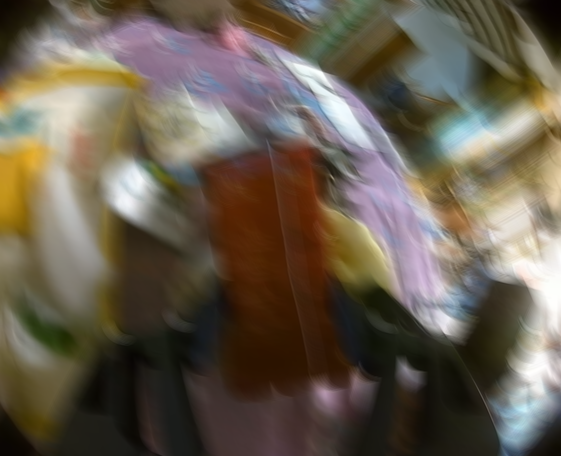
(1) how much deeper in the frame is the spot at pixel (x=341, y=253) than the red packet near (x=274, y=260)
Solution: 2.7 cm
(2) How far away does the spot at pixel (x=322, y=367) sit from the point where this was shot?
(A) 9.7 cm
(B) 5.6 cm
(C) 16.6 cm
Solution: (A) 9.7 cm
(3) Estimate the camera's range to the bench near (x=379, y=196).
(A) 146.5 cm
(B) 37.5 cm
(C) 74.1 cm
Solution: (B) 37.5 cm
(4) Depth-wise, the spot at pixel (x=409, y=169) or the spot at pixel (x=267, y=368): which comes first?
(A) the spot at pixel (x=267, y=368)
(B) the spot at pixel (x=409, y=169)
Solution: (A) the spot at pixel (x=267, y=368)
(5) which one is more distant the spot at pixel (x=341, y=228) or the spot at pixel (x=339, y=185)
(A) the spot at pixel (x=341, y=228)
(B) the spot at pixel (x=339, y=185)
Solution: (B) the spot at pixel (x=339, y=185)
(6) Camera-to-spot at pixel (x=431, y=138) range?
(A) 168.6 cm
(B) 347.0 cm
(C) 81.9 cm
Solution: (A) 168.6 cm
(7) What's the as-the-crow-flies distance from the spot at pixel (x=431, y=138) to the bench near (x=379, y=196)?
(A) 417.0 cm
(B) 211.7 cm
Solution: (B) 211.7 cm
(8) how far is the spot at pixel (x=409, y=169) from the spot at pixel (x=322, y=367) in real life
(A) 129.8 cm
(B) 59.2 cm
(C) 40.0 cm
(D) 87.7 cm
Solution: (B) 59.2 cm
